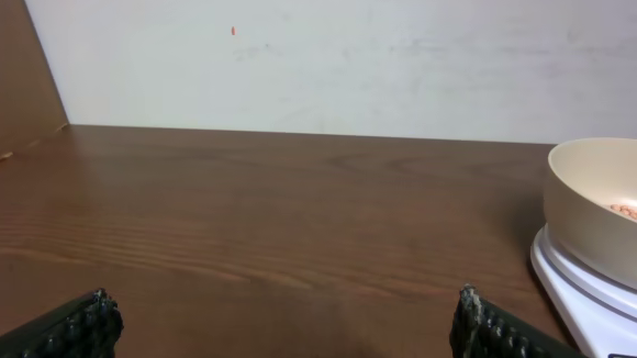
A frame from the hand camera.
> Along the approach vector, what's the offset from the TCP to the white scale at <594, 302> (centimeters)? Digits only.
13.2
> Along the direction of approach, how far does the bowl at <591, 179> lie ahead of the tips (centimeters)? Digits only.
23.5
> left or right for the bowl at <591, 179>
right
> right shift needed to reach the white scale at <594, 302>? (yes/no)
yes
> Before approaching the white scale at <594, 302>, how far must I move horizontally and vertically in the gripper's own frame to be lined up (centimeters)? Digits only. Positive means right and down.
[23.2, 12.2]
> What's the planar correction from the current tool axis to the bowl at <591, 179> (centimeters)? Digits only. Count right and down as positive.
[28.8, 6.6]
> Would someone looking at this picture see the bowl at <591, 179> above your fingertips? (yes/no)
yes
